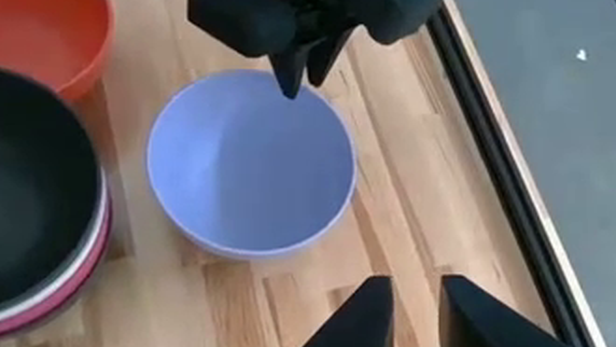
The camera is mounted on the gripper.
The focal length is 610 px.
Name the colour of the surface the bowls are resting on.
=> Light brown wood
Check whether the distance from the camera to the spot at pixel [432, 237] exceeds 270 mm. Yes or no?
=> Yes
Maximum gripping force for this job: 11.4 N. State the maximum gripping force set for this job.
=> 11.4 N
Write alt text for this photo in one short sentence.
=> Dark gripper fingers reach over bowls on a wooden surface.
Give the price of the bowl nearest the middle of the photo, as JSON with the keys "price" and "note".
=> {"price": null, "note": "The price can't be told from the photo."}
Which is the more faraway one, the magenta bowl at [53, 301] or the spot at pixel [99, 116]?
=> The spot at pixel [99, 116]
